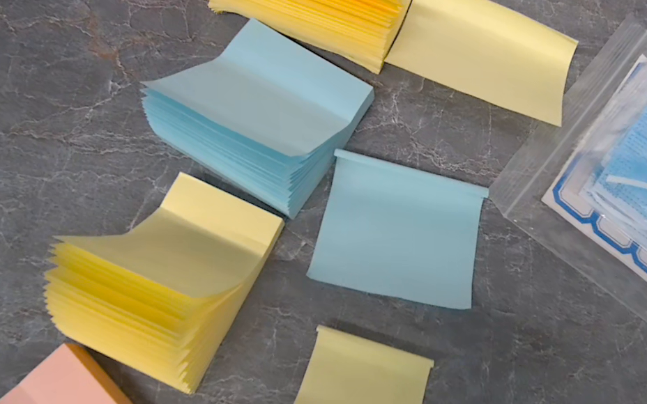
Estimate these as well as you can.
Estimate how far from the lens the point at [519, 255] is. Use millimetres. 229mm
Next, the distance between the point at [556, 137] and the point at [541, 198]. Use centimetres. 4.0cm
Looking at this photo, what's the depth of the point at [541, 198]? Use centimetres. 23.7cm
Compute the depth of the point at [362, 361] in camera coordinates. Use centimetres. 21.2cm
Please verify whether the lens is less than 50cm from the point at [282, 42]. yep
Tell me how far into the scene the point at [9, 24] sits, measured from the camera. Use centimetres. 30.8cm
